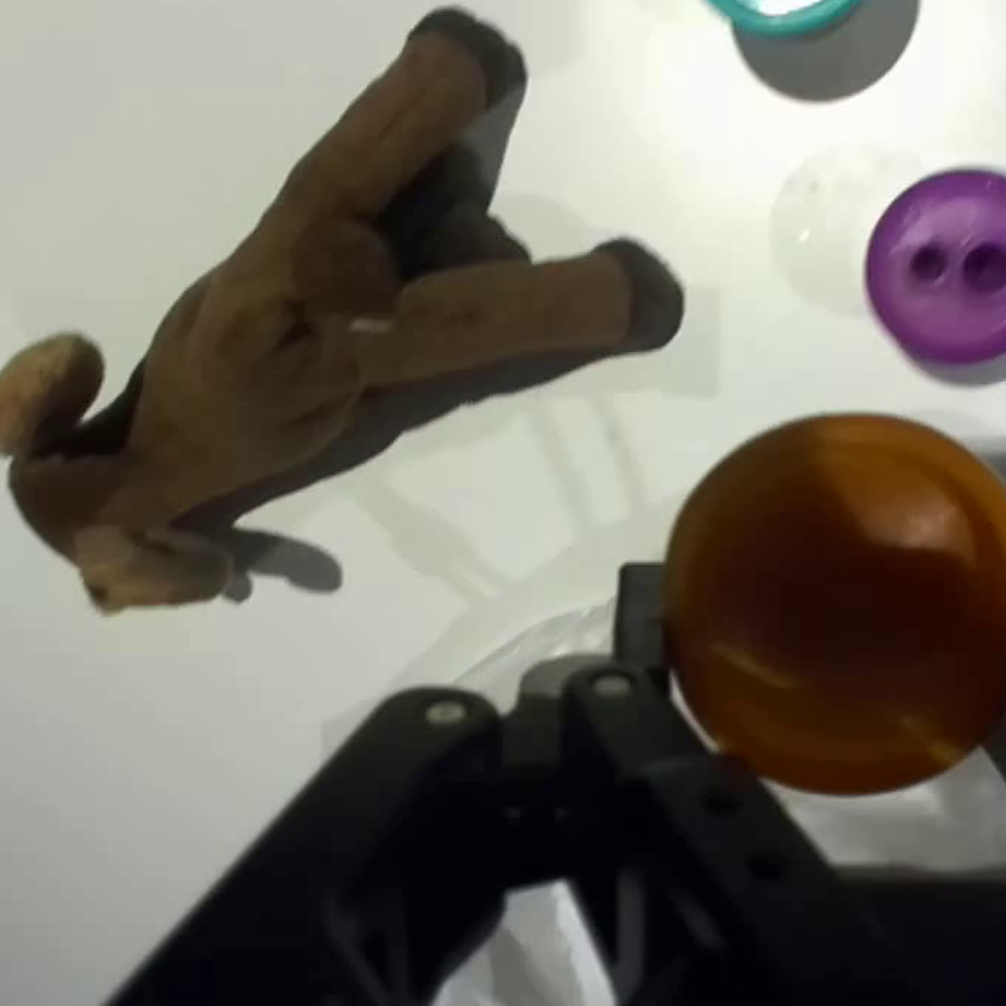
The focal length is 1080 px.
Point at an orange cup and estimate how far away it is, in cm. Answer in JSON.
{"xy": [853, 554], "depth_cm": 14.4}
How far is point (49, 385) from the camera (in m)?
0.291
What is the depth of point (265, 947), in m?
0.085
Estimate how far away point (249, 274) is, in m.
0.276
